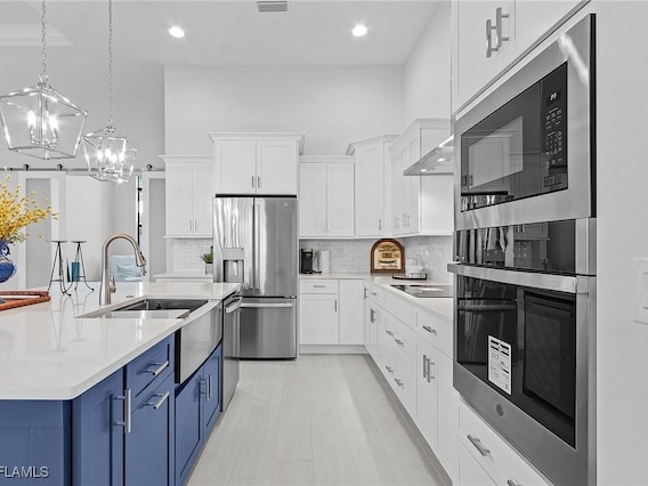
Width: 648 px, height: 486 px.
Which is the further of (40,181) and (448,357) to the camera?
(40,181)

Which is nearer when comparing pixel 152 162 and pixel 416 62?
pixel 416 62

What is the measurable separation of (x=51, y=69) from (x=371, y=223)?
4.50 meters

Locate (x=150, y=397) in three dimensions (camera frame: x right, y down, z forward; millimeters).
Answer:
(-642, 571, 1805)

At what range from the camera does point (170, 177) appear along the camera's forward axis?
5.79 metres

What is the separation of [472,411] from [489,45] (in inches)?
44.1

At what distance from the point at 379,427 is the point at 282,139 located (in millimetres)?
3243

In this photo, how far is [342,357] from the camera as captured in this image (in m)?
5.36

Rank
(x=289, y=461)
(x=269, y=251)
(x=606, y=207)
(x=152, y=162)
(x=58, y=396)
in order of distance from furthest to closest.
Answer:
1. (x=152, y=162)
2. (x=269, y=251)
3. (x=289, y=461)
4. (x=58, y=396)
5. (x=606, y=207)

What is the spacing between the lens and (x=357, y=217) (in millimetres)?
5621

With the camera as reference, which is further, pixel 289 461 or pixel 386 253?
pixel 386 253

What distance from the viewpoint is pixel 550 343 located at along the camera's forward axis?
3.48ft

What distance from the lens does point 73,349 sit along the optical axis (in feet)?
4.92

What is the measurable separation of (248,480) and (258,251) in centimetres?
287

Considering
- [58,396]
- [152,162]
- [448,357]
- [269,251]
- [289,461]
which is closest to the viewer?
[58,396]

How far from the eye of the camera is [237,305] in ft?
12.5

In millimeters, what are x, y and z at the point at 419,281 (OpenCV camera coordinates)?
(924, 370, 4671)

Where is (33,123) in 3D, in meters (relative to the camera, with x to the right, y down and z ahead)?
(-1.43, -0.59, 2.43)

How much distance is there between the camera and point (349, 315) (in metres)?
5.35

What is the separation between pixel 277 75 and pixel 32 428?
216 inches

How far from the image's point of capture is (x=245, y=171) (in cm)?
530

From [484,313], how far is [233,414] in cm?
260

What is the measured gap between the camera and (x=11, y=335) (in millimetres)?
1708
